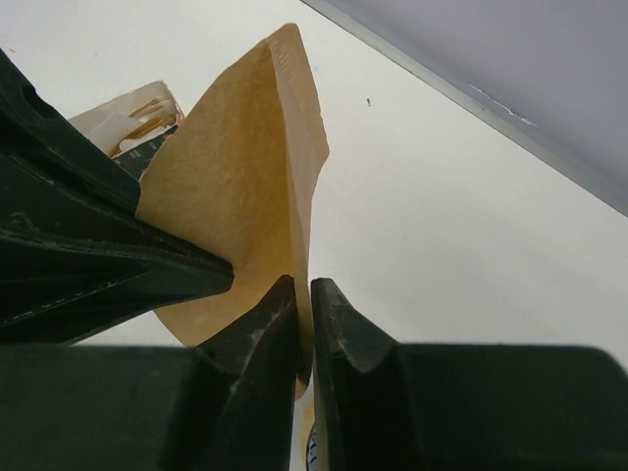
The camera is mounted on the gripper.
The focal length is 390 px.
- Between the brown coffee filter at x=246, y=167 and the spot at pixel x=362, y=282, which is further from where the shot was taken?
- The spot at pixel x=362, y=282.
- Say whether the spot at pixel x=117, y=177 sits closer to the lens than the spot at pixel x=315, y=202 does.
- Yes.
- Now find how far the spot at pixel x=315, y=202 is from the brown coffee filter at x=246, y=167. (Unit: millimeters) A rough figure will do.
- 335 millimeters.
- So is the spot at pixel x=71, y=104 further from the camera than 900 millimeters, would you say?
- No.
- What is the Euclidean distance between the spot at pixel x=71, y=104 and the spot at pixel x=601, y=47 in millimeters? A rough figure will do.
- 602 millimeters.
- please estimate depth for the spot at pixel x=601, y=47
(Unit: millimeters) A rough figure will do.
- 361 millimeters.
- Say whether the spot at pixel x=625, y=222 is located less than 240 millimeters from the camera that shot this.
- No.
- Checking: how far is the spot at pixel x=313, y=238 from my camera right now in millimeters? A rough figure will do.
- 451 millimeters.
